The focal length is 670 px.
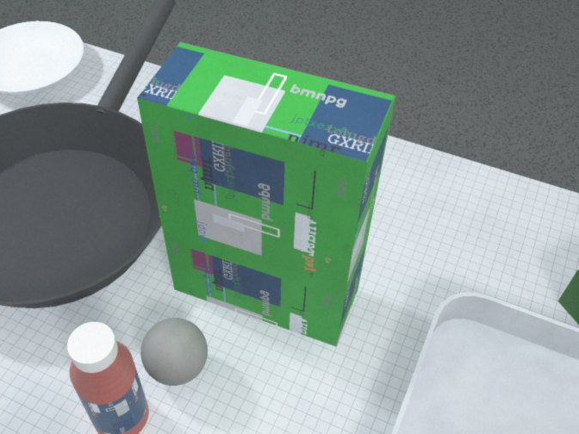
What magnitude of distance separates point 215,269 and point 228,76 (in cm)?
17.2

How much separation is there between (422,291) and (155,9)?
41.7cm

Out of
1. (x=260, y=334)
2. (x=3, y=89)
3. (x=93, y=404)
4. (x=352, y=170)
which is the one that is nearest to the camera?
(x=352, y=170)

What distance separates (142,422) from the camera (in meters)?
0.506

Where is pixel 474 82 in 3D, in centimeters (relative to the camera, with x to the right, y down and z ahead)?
(52.5, -38.4, 195.1)

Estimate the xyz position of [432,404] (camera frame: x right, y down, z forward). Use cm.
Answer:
(11.1, 14.5, 52.9)

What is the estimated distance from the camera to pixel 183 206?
489 mm

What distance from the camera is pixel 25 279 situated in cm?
58.9

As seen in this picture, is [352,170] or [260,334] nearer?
[352,170]

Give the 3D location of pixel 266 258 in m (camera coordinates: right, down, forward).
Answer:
(-0.017, 0.031, 0.500)

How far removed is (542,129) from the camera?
183.4cm

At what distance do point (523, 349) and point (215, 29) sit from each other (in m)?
1.724

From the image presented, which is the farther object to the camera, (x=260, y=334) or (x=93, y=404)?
(x=260, y=334)

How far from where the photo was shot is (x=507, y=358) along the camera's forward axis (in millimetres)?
556

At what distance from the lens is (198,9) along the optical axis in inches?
84.75

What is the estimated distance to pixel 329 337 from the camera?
0.553 m

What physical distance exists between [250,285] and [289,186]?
0.443 feet

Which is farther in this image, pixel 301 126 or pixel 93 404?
pixel 93 404

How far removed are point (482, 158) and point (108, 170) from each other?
1.285m

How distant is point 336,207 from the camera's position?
42.9 centimetres

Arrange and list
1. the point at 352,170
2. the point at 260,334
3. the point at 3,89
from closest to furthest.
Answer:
the point at 352,170 < the point at 260,334 < the point at 3,89

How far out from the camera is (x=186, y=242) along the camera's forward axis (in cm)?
52.4

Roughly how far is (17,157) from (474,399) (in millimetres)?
490
